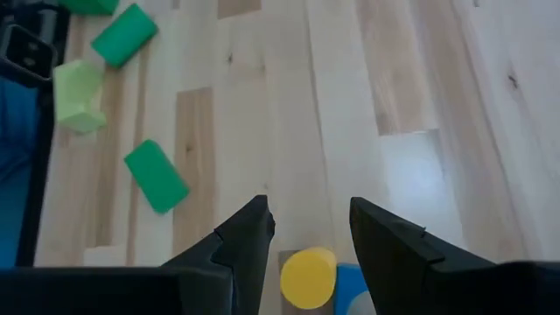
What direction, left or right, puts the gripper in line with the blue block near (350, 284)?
right
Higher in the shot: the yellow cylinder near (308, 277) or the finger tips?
the finger tips
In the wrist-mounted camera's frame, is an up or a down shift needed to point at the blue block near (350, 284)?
down
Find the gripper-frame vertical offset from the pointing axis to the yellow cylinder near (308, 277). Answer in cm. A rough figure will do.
6 cm down
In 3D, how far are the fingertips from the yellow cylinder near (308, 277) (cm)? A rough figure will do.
around 6 cm
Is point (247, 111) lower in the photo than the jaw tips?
no
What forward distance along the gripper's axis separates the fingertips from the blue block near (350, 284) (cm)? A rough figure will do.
around 4 cm
